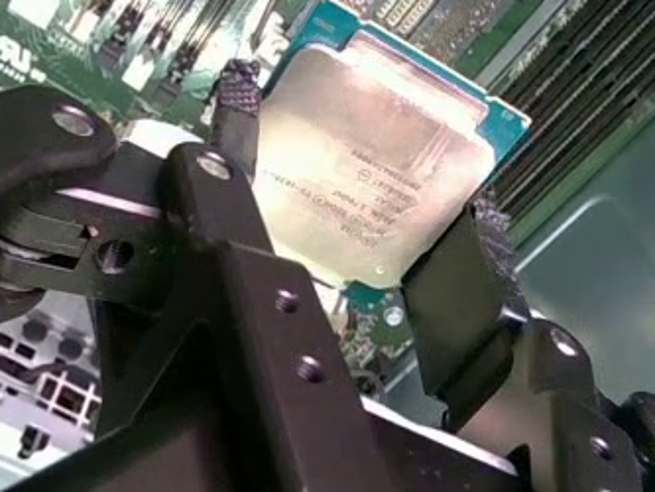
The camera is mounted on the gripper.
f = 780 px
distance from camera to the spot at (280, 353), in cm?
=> ~7.8 cm
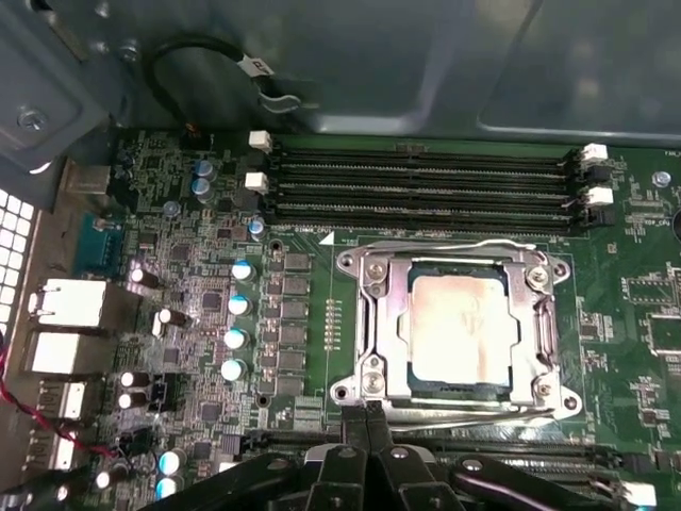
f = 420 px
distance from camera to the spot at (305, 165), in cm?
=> ~19.8 cm
